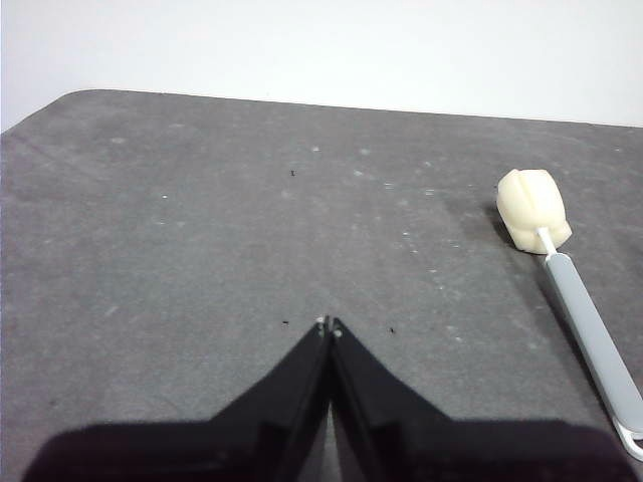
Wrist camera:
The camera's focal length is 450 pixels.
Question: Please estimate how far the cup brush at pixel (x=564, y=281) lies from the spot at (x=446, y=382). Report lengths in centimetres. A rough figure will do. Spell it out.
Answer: thirteen centimetres

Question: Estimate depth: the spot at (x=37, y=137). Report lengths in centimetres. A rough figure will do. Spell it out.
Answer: fifty-four centimetres

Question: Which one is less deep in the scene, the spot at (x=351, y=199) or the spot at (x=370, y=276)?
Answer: the spot at (x=370, y=276)

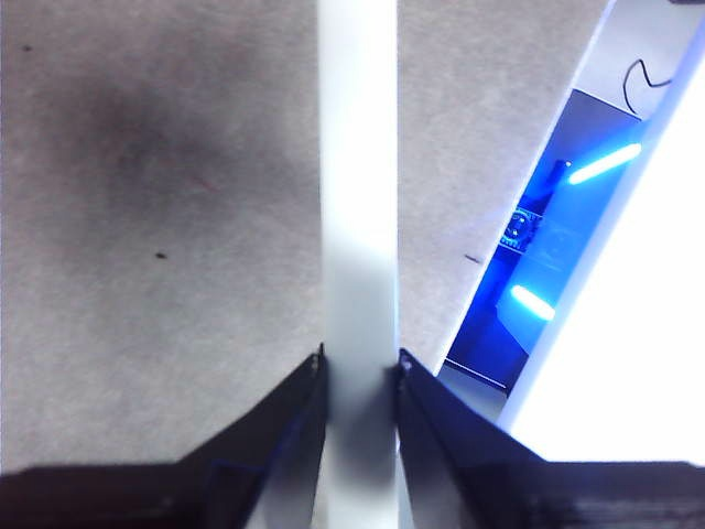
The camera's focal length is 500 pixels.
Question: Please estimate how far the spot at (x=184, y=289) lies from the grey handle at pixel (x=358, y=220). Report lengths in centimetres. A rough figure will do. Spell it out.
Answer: seventeen centimetres

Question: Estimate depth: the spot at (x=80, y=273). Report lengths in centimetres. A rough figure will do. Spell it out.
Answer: twenty-six centimetres

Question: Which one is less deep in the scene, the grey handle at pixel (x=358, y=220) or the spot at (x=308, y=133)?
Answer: the grey handle at pixel (x=358, y=220)

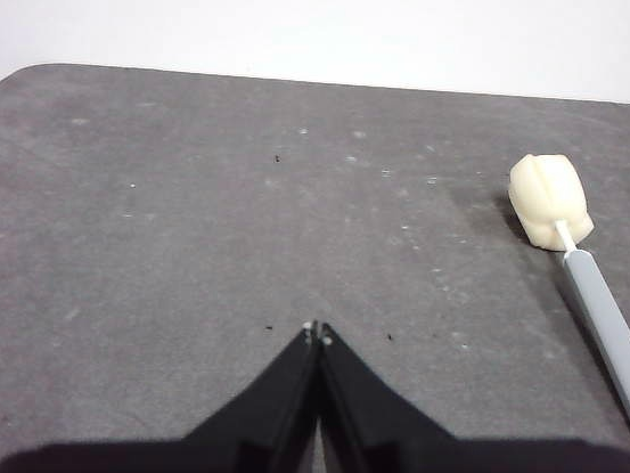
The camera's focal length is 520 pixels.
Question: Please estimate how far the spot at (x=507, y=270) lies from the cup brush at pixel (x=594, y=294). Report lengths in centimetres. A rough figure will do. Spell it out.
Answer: seven centimetres

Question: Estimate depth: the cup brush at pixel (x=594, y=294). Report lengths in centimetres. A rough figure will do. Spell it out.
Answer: thirty-three centimetres

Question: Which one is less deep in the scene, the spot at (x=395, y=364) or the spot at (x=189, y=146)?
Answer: the spot at (x=395, y=364)

